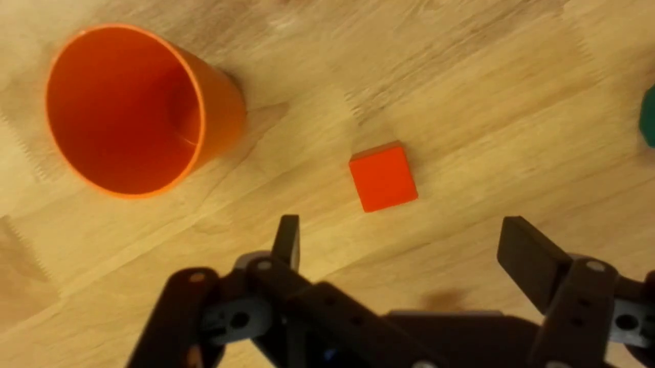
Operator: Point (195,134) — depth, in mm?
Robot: 247 millimetres or so.
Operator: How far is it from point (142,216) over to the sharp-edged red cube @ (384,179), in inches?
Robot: It's about 7.0 inches.
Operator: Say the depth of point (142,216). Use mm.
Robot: It's 270 millimetres away.
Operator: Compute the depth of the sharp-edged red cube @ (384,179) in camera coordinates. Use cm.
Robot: Maybe 21.4 centimetres.
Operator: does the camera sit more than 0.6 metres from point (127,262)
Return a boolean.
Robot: False
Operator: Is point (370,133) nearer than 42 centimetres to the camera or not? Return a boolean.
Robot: True
